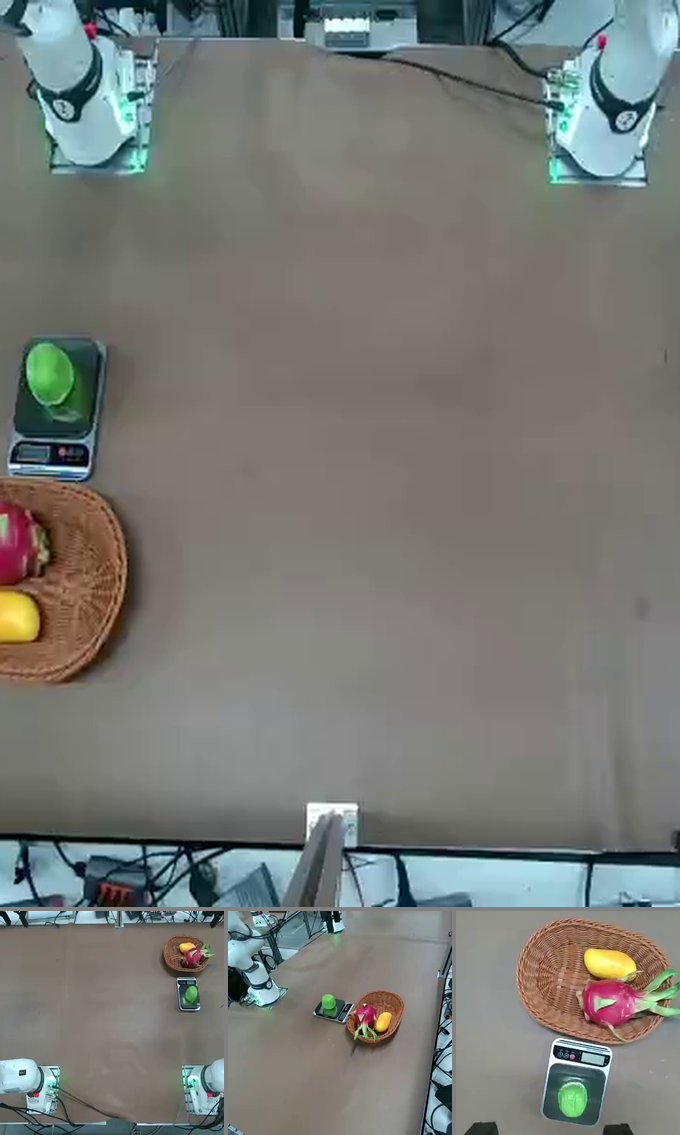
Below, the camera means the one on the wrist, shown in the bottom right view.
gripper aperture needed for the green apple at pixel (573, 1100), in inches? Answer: Approx. 2.5 in.
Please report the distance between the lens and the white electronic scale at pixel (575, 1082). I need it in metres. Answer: Approx. 0.591 m.
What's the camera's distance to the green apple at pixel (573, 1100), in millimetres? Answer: Approx. 517 mm.
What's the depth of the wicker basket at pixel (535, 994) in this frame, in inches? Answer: Approx. 22.6 in.
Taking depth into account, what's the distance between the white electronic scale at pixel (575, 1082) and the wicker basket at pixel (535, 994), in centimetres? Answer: Approx. 23.1 cm.
